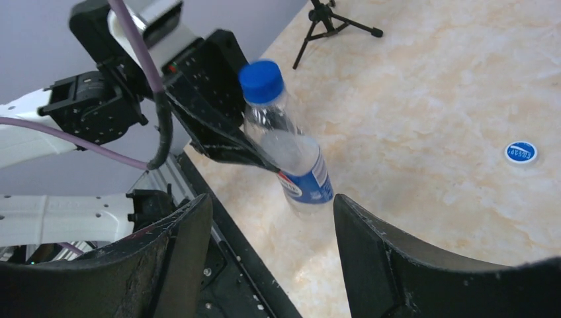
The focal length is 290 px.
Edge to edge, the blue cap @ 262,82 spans 28mm.
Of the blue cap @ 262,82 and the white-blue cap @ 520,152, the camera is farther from the white-blue cap.
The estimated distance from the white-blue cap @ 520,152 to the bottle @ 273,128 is 301mm.
